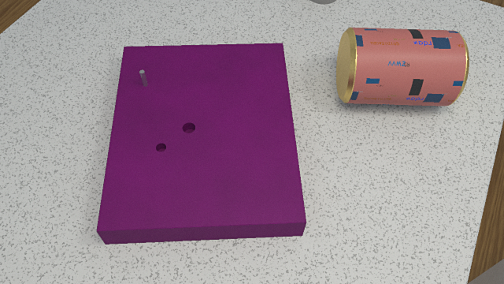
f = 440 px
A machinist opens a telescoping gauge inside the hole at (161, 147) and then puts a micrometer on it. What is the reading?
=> ~9 mm.
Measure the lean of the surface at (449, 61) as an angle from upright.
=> ~57 degrees.
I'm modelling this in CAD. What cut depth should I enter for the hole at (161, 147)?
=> ~9 mm.
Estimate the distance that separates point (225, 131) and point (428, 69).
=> ~193 mm.
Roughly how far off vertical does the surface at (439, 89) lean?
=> ~14 degrees.
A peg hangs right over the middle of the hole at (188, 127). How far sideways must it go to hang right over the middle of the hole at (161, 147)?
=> ~32 mm.
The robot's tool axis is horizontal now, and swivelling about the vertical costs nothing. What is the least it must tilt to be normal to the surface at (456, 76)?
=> ~36 degrees.
